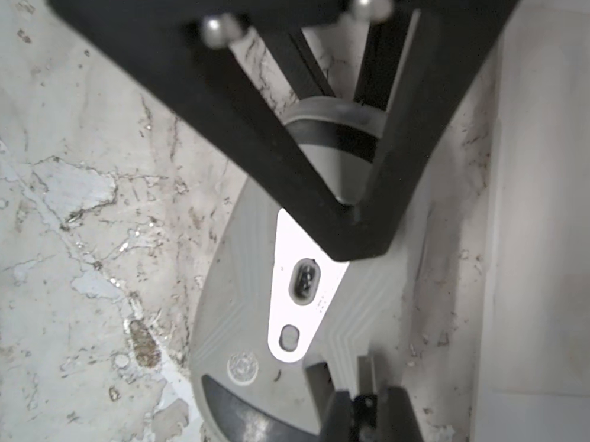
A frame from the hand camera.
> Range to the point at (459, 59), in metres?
0.056 m or so.
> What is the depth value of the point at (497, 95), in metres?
I'd estimate 0.138 m.
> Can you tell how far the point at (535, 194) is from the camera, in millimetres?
I'd say 137 mm.
